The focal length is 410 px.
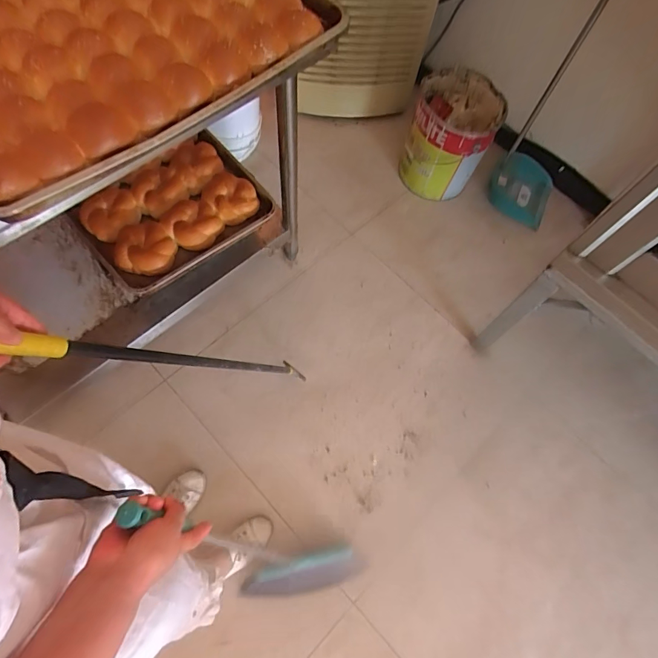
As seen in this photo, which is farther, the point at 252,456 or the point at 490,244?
the point at 490,244

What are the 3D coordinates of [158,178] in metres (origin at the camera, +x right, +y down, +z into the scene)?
(-0.436, -0.385, 1.039)

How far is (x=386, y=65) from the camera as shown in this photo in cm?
160.4

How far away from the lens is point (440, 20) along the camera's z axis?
140.8 cm

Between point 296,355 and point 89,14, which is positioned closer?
point 89,14

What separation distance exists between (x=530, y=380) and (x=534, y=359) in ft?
0.222

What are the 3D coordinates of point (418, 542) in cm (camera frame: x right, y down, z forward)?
(23.8, 57.1, 108.7)

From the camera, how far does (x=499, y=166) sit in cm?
143.9

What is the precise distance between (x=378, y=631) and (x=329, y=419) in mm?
528

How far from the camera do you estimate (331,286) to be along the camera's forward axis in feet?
4.684

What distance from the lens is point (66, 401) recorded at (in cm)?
110.1

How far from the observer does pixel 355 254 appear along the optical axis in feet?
4.886

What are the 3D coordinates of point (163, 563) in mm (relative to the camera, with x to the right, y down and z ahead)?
(-150, 213, 369)

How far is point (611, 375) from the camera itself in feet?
4.034

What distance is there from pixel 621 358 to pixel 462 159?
786 millimetres

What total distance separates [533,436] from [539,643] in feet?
1.589

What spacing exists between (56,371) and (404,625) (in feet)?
3.473

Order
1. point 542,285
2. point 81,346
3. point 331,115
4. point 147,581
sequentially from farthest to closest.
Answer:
point 331,115, point 542,285, point 81,346, point 147,581

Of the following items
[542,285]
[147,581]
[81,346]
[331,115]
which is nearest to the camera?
[147,581]

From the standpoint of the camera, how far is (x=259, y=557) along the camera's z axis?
1.017 meters

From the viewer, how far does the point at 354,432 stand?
1176mm

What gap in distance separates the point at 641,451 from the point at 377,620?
2.889 feet

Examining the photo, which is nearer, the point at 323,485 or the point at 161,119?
the point at 161,119
